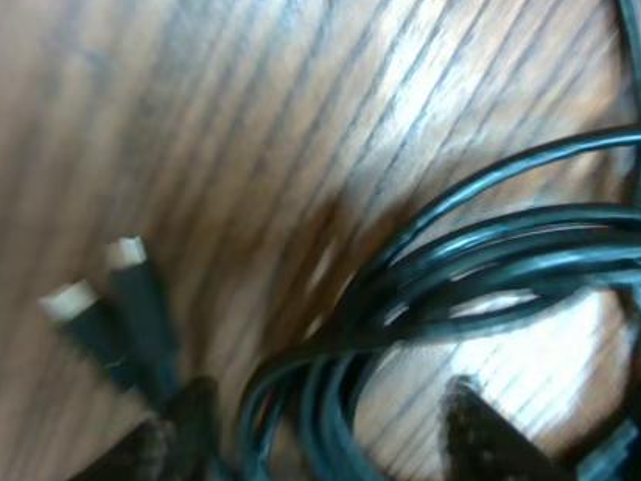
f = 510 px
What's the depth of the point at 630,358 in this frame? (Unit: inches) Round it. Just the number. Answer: 6
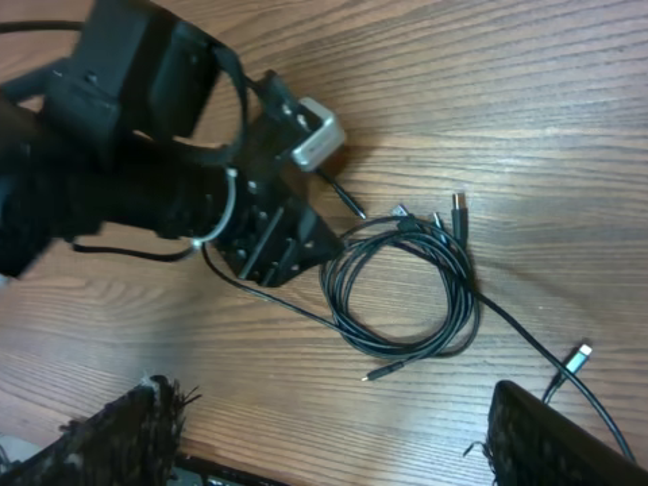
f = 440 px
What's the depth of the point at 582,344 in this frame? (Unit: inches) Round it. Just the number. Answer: 13
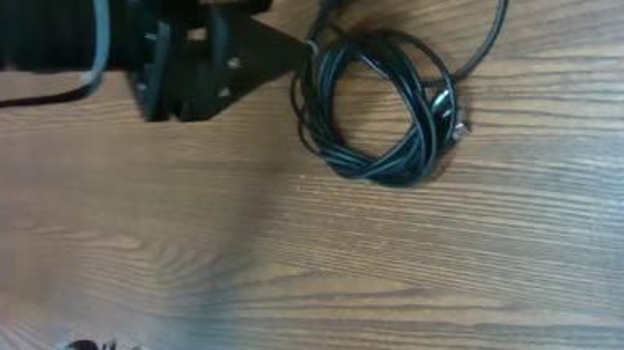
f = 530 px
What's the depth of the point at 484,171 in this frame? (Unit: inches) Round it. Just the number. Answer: 14
